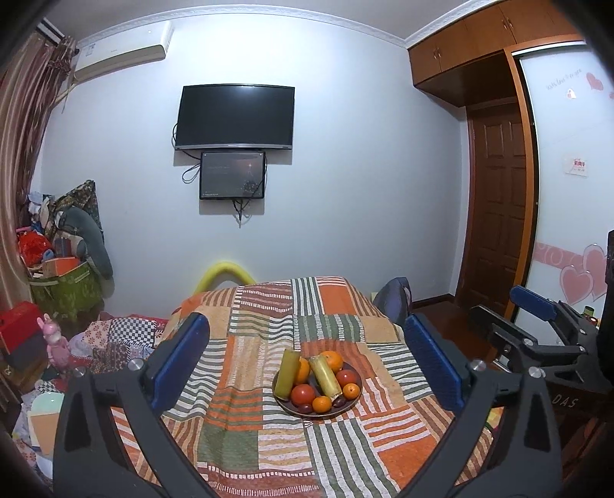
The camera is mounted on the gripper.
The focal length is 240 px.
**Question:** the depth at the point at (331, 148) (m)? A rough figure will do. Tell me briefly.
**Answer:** 1.5 meters, roughly.

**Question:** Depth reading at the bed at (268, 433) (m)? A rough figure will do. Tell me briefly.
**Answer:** The depth is 0.3 meters.

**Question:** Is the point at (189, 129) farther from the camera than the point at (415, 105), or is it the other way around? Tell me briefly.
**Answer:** The point at (415, 105) is further away.

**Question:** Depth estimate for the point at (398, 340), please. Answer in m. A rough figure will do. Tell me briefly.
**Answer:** 0.7 meters or so.

